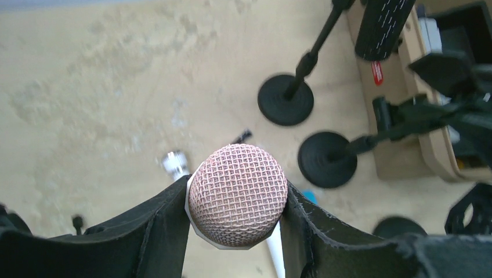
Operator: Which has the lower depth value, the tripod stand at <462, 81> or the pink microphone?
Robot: The pink microphone
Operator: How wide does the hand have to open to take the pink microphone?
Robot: About 1.6 in
